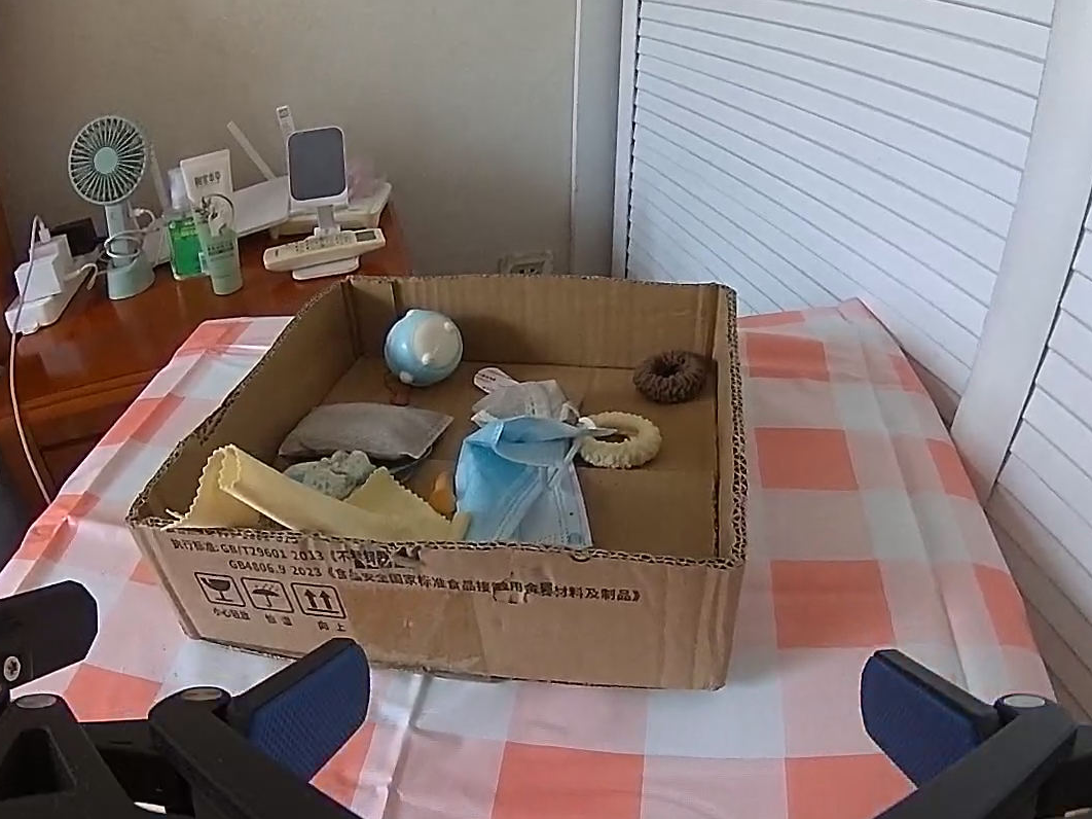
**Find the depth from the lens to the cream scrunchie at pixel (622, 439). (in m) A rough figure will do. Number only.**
0.42

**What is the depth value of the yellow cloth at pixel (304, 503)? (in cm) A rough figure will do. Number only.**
27

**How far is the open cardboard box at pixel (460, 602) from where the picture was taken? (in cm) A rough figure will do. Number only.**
28

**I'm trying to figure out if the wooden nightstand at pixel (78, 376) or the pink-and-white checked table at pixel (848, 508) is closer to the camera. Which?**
pink-and-white checked table

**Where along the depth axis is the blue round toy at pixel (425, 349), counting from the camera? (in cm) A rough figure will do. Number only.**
43

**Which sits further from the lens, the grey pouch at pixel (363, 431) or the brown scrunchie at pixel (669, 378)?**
brown scrunchie

